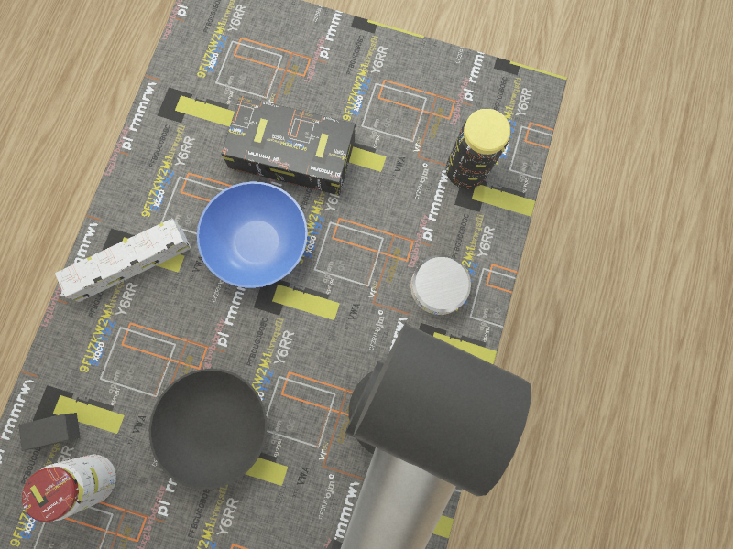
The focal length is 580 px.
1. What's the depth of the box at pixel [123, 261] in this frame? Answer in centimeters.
82.2 cm
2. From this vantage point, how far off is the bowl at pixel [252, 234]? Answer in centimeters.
87.7 cm
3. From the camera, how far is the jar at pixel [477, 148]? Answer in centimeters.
76.4 cm
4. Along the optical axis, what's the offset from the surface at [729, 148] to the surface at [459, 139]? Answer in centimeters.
-86.6 cm
